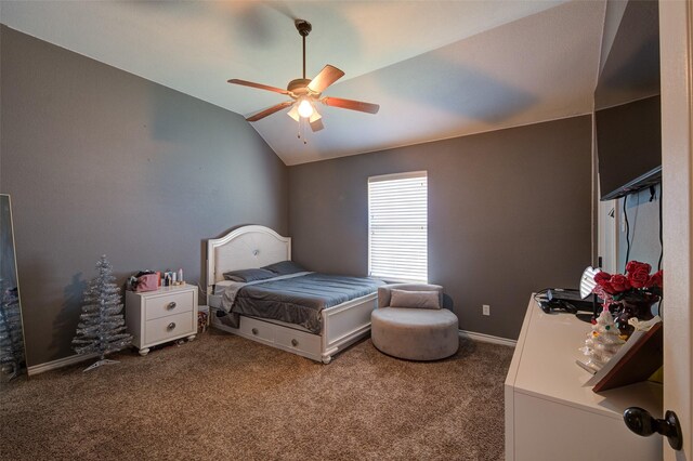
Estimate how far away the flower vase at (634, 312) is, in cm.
109.9
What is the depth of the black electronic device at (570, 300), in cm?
203.1
